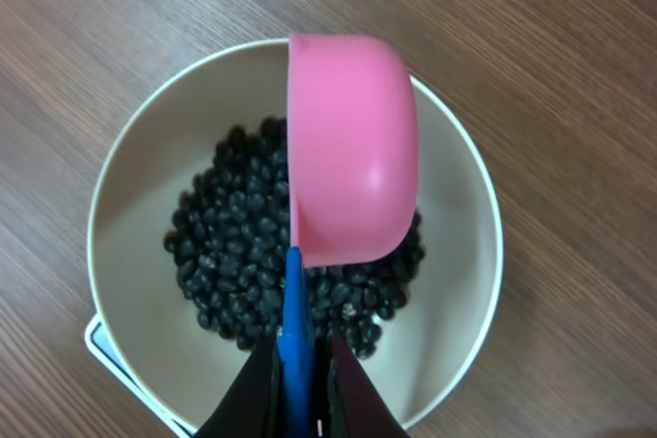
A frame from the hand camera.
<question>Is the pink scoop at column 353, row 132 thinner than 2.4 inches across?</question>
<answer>Yep</answer>
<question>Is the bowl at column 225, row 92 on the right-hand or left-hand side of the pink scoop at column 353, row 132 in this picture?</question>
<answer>Left</answer>
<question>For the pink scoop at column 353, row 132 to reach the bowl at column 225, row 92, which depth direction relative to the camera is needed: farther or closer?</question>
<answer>Farther</answer>
